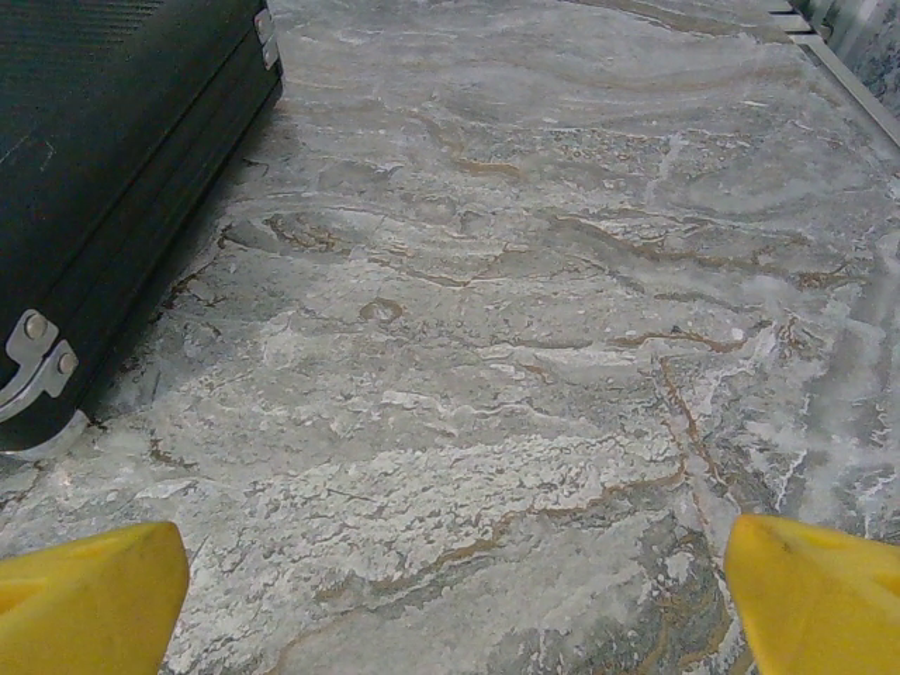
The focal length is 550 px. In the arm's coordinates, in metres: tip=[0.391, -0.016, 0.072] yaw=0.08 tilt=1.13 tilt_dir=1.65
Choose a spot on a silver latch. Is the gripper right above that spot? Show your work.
Silver latch: at (35, 366)
Spot straight below the gripper: (456, 620)
Error right in the picture ≈ -0.104 m
Error up in the picture ≈ 0.049 m
Picture right, in the arm's axes = (cos(yaw), sin(yaw)) = (cos(0.08), sin(0.08)) = (0.997, 0.080)
Picture up, in the arm's axes = (-sin(yaw), cos(yaw)) = (-0.080, 0.997)
Move = error right * picture right + error up * picture up = -0.104 * (0.997, 0.080) + 0.049 * (-0.080, 0.997) = (-0.108, 0.041) m
Goal = tip + move = (0.391, -0.016) + (-0.108, 0.041) = (0.283, 0.025) m
Length of the move = sqrt((-0.108)^2 + 0.041^2) = 0.116 m
Lined up (within 0.02 m)? 0.116 >= 0.02, so no
